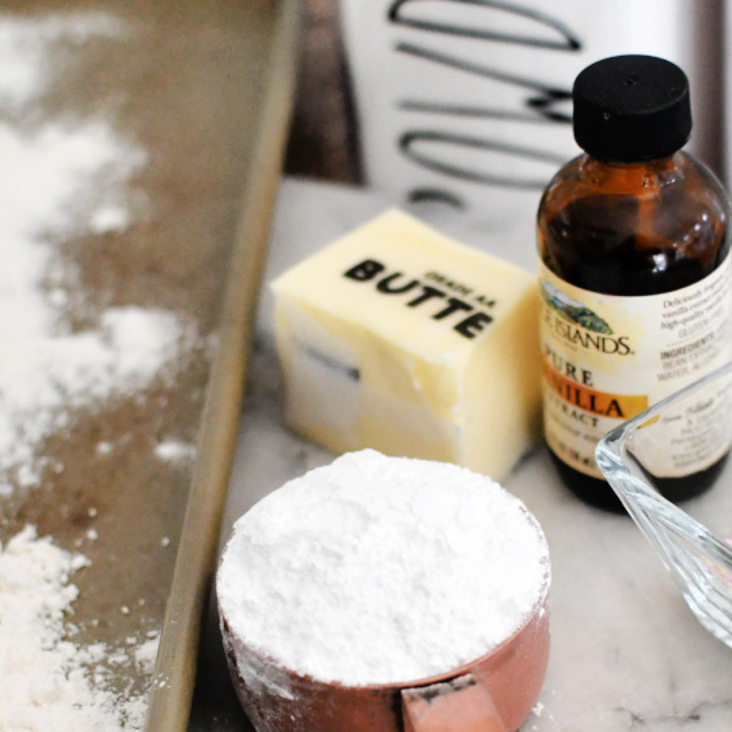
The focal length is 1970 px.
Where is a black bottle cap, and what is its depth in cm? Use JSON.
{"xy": [632, 107], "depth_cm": 39.2}
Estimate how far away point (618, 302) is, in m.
0.412
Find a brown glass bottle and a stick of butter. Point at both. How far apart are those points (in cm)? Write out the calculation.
Brown glass bottle: pixel (633, 236), depth ~ 40.8 cm
Stick of butter: pixel (409, 346), depth ~ 43.5 cm
Difference across the image ~ 5.1 cm
Depth difference = 43.5 - 40.8 = 2.7 cm
Distance = sqrt(difference across the image**2 + depth difference**2) = sqrt(5.1**2 + 2.7**2) = 5.8 cm
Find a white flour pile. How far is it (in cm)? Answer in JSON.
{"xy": [382, 571], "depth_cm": 38.3}
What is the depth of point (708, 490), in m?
0.456
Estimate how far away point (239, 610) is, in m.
0.386
